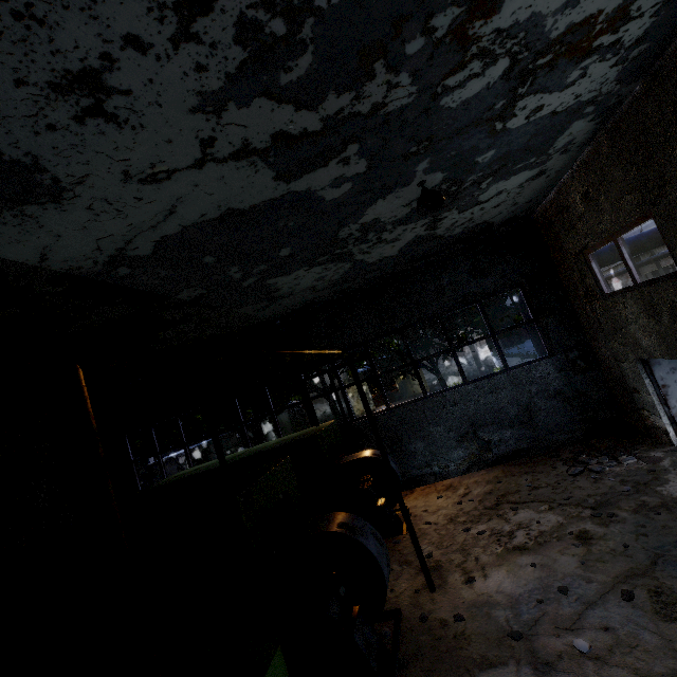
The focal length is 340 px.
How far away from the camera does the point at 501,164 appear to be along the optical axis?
646cm

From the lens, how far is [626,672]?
3.75 meters

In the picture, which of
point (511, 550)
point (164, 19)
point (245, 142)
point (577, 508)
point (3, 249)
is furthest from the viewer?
point (577, 508)

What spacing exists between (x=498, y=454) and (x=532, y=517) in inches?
135

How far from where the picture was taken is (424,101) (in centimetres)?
411

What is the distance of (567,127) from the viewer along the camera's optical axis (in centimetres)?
595

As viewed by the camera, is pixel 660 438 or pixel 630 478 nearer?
pixel 630 478

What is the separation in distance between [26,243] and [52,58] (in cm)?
257

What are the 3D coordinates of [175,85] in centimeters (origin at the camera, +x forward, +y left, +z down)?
(289, 139, -216)

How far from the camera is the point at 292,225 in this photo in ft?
19.5

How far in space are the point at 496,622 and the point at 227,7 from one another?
7710 millimetres

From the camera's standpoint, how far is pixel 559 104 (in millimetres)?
5164

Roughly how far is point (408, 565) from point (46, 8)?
29.7 ft

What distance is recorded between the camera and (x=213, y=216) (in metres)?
4.87

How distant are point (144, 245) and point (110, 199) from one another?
116 centimetres

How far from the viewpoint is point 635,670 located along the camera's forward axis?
12.3 ft

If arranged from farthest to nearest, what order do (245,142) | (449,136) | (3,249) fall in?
1. (449,136)
2. (3,249)
3. (245,142)

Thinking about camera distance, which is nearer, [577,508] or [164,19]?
[164,19]

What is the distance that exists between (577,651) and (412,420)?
23.3ft

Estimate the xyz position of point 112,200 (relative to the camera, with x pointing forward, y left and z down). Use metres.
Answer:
(3.91, 2.61, -1.59)

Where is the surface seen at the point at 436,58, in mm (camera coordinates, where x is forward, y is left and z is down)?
(3562, -1030, -2945)

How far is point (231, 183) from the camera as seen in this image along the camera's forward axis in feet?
14.2

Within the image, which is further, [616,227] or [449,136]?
[616,227]
